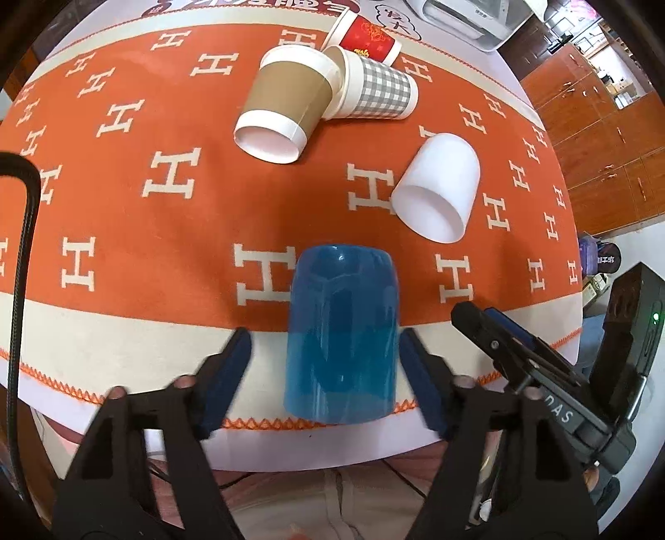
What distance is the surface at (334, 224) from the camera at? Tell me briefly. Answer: About 0.204 m.
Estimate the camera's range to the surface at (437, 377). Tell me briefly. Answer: Roughly 0.078 m.
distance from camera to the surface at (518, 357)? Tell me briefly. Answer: 0.100 m.
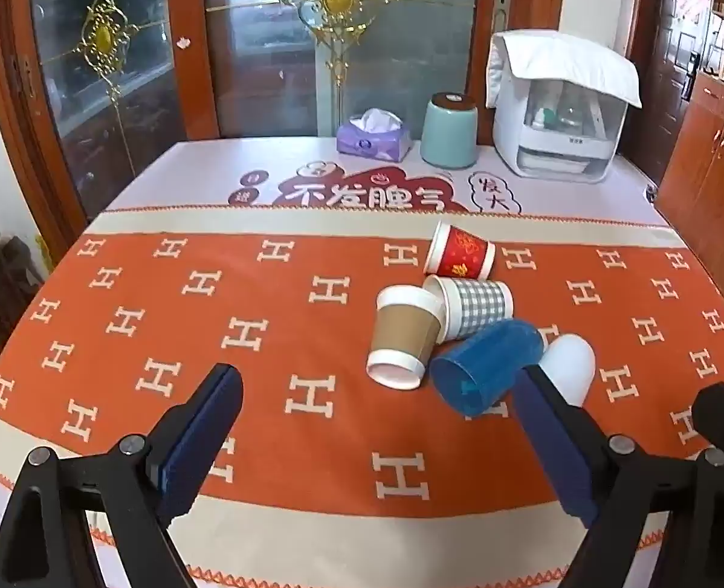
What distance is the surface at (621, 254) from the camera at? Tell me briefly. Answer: About 0.514 m.
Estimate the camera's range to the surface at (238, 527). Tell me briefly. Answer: Roughly 0.266 m.
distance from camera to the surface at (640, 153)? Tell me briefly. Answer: 2.446 m.
